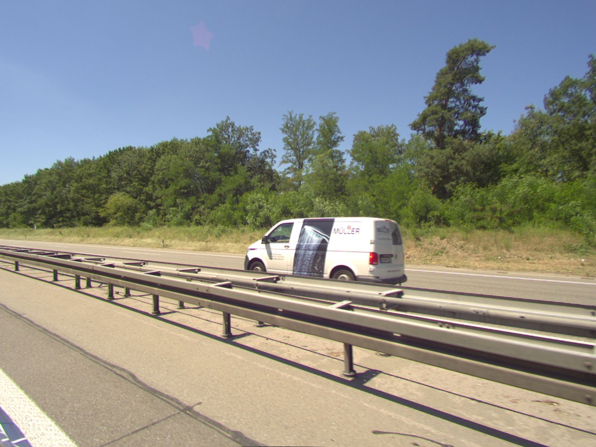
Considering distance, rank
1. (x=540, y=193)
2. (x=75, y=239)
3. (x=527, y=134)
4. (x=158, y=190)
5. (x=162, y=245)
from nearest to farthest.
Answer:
(x=540, y=193), (x=527, y=134), (x=162, y=245), (x=75, y=239), (x=158, y=190)

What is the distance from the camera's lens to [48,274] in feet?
38.1

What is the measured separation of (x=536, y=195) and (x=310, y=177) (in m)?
22.0

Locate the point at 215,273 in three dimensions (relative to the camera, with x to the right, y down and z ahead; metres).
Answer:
(-3.09, 1.79, 13.75)

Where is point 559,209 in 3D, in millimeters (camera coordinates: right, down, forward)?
(15067, -759, 22074)

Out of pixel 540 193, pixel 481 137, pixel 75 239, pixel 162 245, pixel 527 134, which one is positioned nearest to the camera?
pixel 540 193

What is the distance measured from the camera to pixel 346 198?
125ft

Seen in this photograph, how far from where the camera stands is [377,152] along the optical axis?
42435 millimetres

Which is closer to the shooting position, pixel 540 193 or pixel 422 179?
pixel 540 193

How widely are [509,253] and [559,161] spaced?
1234 inches

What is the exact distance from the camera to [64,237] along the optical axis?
65.2 m

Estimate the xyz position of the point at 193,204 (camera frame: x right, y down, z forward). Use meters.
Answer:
(-16.20, -2.92, 56.97)

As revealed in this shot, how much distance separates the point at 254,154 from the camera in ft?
219

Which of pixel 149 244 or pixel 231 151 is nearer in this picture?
pixel 149 244

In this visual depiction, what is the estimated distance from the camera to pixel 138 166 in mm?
75908

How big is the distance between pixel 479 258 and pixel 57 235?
7836cm

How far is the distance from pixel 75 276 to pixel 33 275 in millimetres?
1696

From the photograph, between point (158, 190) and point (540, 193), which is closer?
point (540, 193)

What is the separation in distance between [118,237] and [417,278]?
52280mm

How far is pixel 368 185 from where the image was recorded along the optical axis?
36.4 m

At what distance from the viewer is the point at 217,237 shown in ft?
127

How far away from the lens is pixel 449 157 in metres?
31.0

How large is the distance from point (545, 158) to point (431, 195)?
1182 cm
